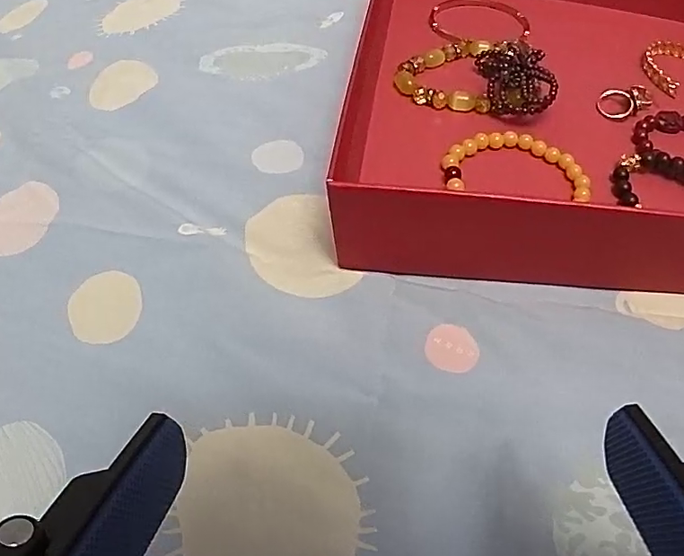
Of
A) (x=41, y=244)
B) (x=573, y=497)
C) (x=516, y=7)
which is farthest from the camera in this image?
(x=516, y=7)

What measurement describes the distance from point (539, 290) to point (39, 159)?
0.258 m

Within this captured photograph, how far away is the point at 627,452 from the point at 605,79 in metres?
0.253

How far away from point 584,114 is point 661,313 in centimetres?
11.9

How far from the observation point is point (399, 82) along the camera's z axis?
0.269m

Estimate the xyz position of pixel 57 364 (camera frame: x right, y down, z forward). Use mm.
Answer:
(-114, 35, 198)

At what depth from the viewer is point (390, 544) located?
15.8 cm

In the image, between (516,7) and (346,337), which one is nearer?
(346,337)

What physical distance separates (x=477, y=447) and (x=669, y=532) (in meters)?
0.101

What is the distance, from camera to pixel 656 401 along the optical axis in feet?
0.573

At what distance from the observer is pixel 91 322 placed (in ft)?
0.681

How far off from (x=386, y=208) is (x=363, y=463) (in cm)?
8.4

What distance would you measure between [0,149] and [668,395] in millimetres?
355

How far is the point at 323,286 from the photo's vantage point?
210 mm

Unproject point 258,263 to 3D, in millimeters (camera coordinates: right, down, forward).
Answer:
(-33, -6, 218)

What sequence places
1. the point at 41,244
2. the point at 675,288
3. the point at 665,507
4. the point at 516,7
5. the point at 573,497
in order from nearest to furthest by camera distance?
the point at 665,507
the point at 573,497
the point at 675,288
the point at 41,244
the point at 516,7

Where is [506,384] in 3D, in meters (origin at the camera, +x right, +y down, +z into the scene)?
(0.057, 0.038, 0.184)

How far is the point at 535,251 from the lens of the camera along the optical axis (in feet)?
0.611

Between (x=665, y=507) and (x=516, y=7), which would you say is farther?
(x=516, y=7)

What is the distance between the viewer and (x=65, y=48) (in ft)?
1.077

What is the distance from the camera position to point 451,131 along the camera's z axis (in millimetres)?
253

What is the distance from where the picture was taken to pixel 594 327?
193 mm
